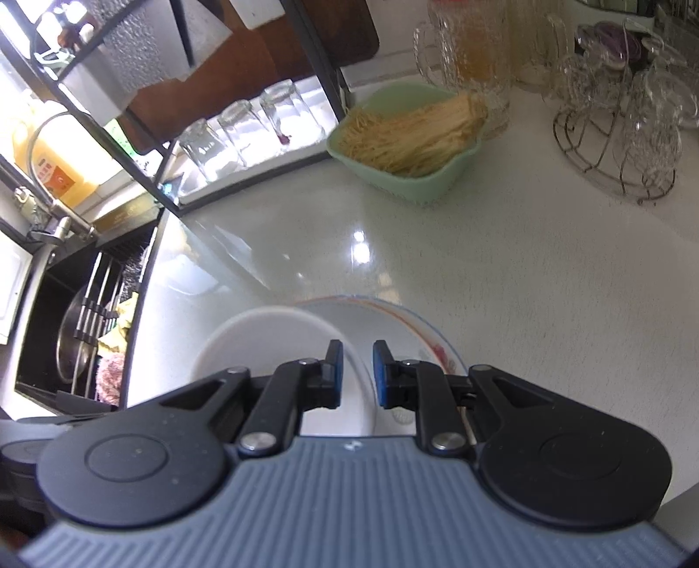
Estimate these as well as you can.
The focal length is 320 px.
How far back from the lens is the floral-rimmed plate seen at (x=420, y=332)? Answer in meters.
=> 0.210 meters
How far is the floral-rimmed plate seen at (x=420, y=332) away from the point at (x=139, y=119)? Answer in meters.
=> 0.478 meters
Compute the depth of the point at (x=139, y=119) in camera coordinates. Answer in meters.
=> 0.367 meters
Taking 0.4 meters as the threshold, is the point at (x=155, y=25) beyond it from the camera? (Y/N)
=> N
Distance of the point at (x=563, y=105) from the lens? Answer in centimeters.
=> 32.3 centimeters
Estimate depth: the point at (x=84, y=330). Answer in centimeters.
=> 47.4 centimeters
